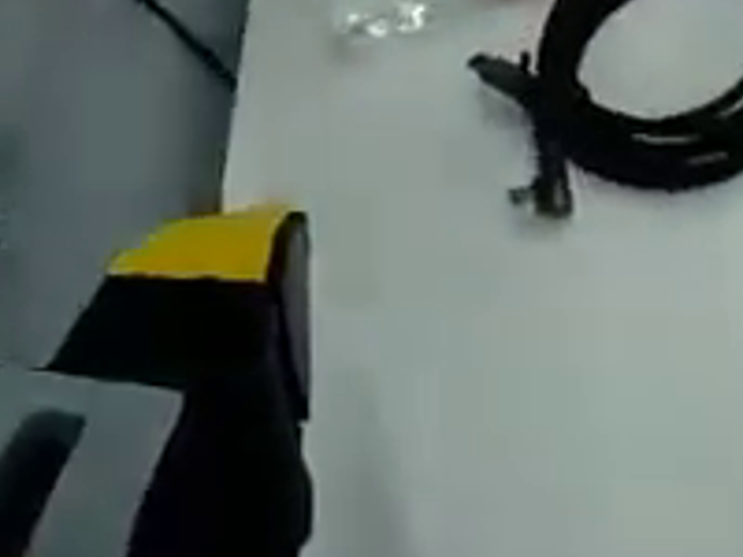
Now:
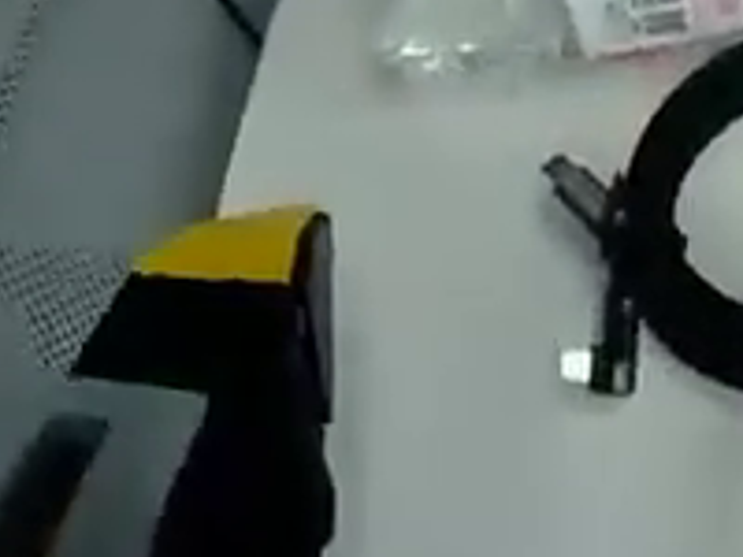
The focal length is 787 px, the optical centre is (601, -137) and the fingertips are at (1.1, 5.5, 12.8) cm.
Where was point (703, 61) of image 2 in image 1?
out of view
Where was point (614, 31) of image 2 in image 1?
out of view
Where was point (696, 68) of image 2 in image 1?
out of view
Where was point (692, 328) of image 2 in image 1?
[606, 144]
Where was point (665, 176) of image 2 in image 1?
[567, 53]
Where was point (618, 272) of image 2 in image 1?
[541, 120]
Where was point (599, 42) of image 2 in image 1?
out of view
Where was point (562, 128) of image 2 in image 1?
[480, 42]
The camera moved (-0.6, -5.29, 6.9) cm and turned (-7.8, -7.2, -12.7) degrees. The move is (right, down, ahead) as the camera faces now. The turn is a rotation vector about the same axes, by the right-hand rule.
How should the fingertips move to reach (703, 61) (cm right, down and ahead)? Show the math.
Match in image 1: out of view, so can't triangulate
Depth by eye: about 22.4 cm
Right of the camera: about 3.0 cm
Down from the camera: about 5.8 cm
Offset = (right, down, depth) - fingertips = (3.0, 5.8, 22.4) - (1.1, 5.5, 12.8) = (1.9, 0.3, 9.6) cm
Would closing now pinch that exact spot? no
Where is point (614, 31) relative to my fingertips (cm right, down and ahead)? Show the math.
Match in image 1: out of view, so can't triangulate
Depth by eye: about 20.7 cm
Right of the camera = (x - centre x) * depth / focal length = (614 - 601) * 20.7 / 787 = 0.3 cm
Down from the camera = (y - centre y) * depth / focal length = (31 - (-137)) * 20.7 / 787 = 4.4 cm
Offset = (right, down, depth) - fingertips = (0.3, 4.4, 20.7) - (1.1, 5.5, 12.8) = (-0.8, -1.1, 7.9) cm
Would closing now pinch that exact spot? no
